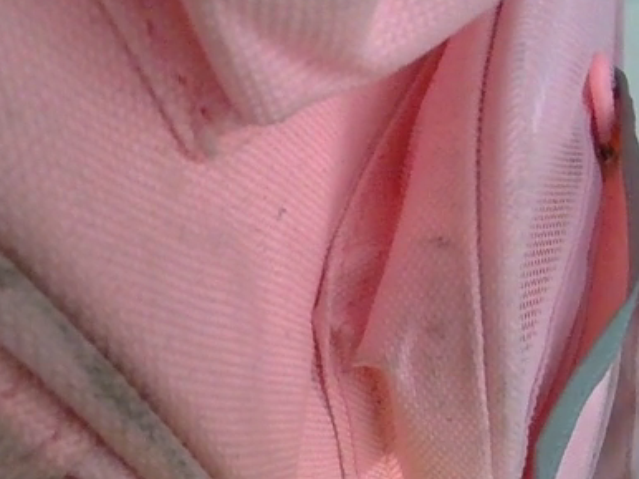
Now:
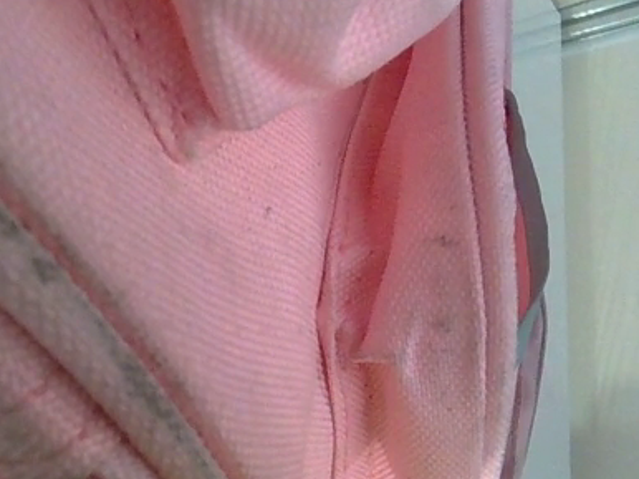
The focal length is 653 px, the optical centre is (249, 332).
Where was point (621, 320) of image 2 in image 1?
out of view
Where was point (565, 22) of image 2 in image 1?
out of view
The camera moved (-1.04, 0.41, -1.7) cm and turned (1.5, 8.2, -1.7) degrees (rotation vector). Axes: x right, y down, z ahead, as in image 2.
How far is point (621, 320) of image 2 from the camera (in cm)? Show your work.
Match in image 1: out of view, so can't triangulate
Depth ≈ 68.4 cm
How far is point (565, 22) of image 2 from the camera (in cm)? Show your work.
Match in image 1: out of view, so can't triangulate
Depth ≈ 68.3 cm
